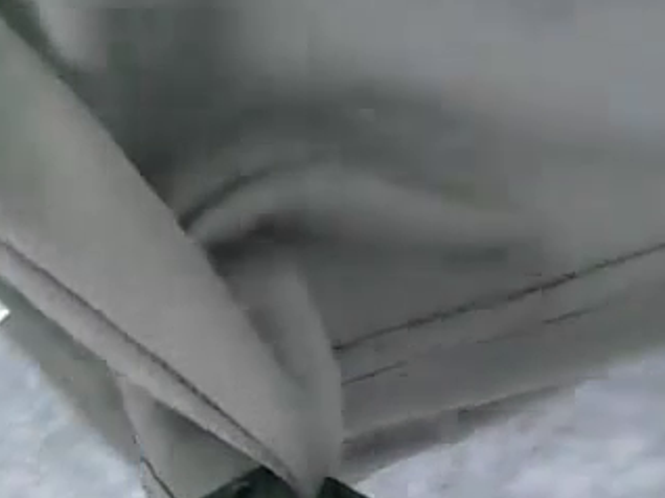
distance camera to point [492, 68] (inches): 6.3
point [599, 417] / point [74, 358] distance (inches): 4.4
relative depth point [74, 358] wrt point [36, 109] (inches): 1.2
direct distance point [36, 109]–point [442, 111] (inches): 2.7
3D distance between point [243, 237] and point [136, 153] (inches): 0.9
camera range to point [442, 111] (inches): 6.5
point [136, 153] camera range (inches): 6.9
